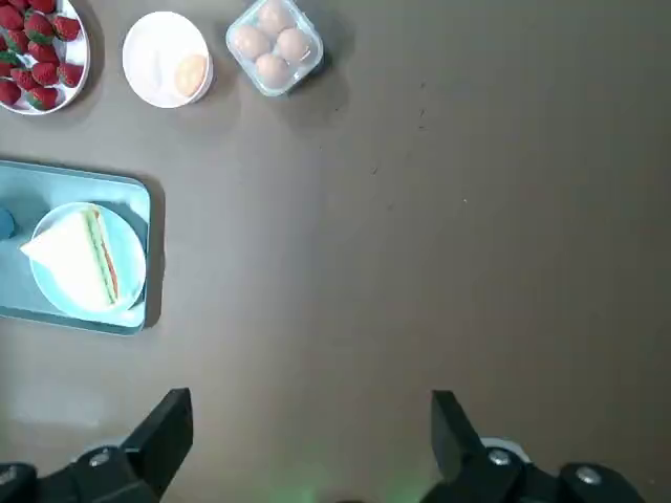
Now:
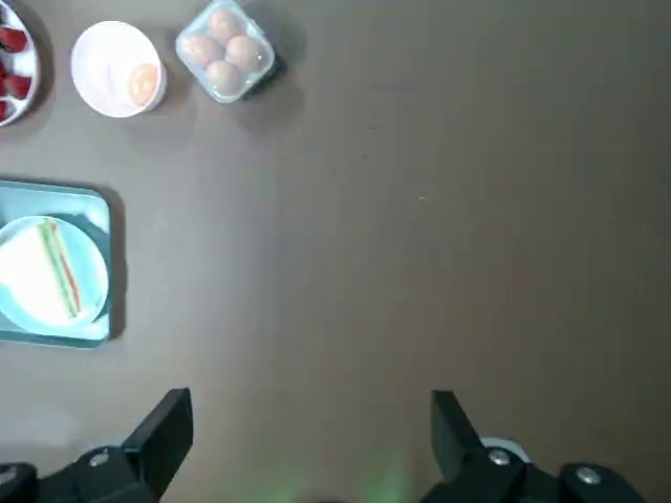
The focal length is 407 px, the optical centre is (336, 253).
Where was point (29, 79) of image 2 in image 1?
[81, 67]
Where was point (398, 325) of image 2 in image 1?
[434, 329]
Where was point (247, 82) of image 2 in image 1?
[295, 76]
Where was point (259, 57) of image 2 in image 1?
[308, 51]
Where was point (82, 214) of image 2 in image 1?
[124, 202]
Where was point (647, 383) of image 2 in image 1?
out of view
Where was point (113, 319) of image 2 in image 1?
[149, 307]
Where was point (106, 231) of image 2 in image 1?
[146, 220]
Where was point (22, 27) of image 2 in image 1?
[76, 16]
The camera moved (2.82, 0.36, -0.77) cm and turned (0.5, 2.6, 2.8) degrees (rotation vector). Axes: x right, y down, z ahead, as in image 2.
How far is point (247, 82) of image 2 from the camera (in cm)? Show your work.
Match in image 1: (295, 76)
Lens distortion: small
Corrected for the turn = (295, 76) rotated by (-0.5, -2.6, -2.8) degrees = (268, 82)
Shift in x = 268 - 247 = 21 px
Pixels from centre = 268 - 336 = -68 px
Depth = (focal length * move right - pixels from centre * move ahead) / shift = (407 * 2.82 - (-68) * (-0.77)) / 21 = (1147.74 - 52.36) / 21 = 1095.38 / 21 = 52.2 cm
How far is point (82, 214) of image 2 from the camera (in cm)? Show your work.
Match in image 1: (124, 202)
Lens distortion: small
Corrected for the turn = (124, 202) rotated by (-0.5, -2.6, -2.8) degrees = (98, 215)
Shift in x = 98 - 82 = 16 px
Pixels from centre = 98 - 336 = -238 px
Depth = (focal length * move right - pixels from centre * move ahead) / shift = (407 * 2.82 - (-238) * (-0.77)) / 16 = (1147.74 - 183.26) / 16 = 964.48 / 16 = 60.3 cm
